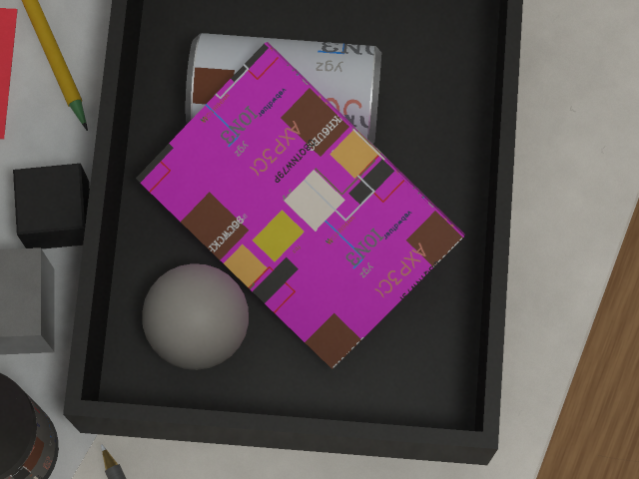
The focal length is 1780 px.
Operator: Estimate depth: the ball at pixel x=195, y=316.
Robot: 1082 millimeters, roughly.
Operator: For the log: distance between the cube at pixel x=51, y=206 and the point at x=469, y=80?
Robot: They're about 290 millimeters apart.
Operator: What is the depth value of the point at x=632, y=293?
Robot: 1841 millimeters from the camera.
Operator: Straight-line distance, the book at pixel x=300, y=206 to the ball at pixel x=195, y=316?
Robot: About 98 millimeters.
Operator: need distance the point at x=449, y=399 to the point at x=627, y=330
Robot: Estimated: 735 millimeters.
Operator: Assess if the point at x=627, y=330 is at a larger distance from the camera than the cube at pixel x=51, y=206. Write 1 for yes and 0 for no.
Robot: 1
